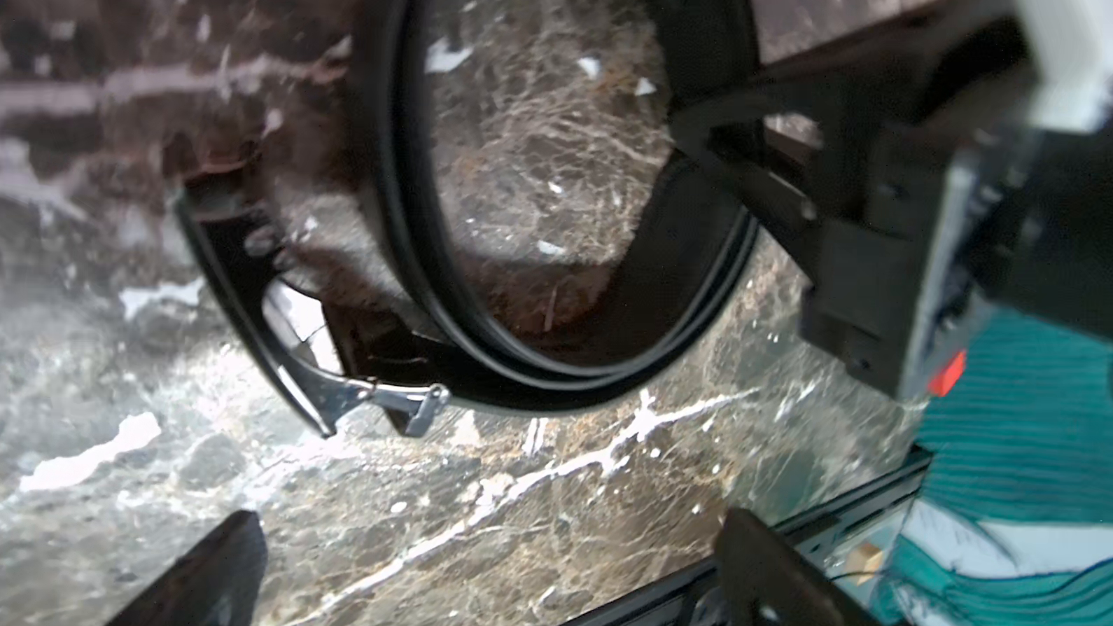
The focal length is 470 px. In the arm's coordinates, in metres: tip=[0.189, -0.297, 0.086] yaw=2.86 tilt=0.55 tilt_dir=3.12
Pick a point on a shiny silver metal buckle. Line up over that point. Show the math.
Shiny silver metal buckle: pixel (364, 397)
Spot straight below the gripper: (418, 431)
Error right in the picture ≈ -0.014 m
Error up in the picture ≈ 0.015 m
Picture right, in the arm's axes = (cos(yaw), sin(yaw)) = (cos(2.86), sin(2.86)) = (-0.961, 0.278)
Picture up, in the arm's axes = (-sin(yaw), cos(yaw)) = (-0.278, -0.961)
Move = error right · picture right + error up · picture up = -0.014 · (-0.961, 0.278) + 0.015 · (-0.278, -0.961) = (0.009, -0.018) m
New position = tip + move = (0.189, -0.297) + (0.009, -0.018) = (0.198, -0.315) m
Distance to move = √(0.009² + (-0.018)²) = 0.02012 m
Lined up to begin with (within 0.02 m)? 0.02012 ≥ 0.02, so no
